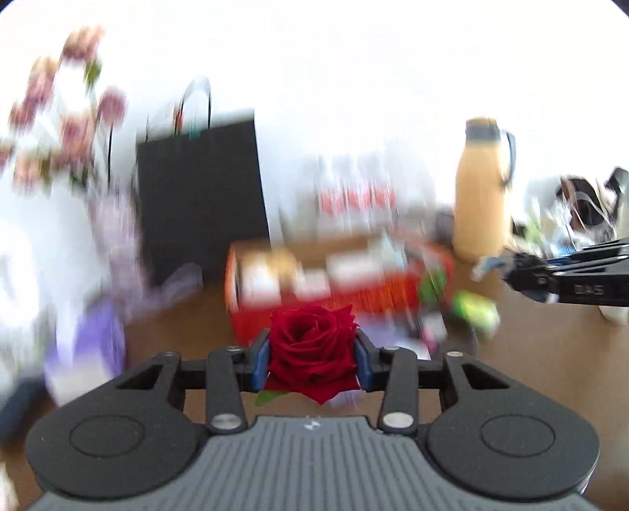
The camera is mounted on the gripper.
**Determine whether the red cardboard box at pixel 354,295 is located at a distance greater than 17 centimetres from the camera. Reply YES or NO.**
YES

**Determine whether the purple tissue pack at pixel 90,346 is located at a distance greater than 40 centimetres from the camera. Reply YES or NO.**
NO

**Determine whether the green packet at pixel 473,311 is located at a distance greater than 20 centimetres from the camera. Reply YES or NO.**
YES

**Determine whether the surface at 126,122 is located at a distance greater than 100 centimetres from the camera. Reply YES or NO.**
NO

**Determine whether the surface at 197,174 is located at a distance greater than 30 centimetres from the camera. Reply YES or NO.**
YES

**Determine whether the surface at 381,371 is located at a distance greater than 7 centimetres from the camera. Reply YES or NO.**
YES

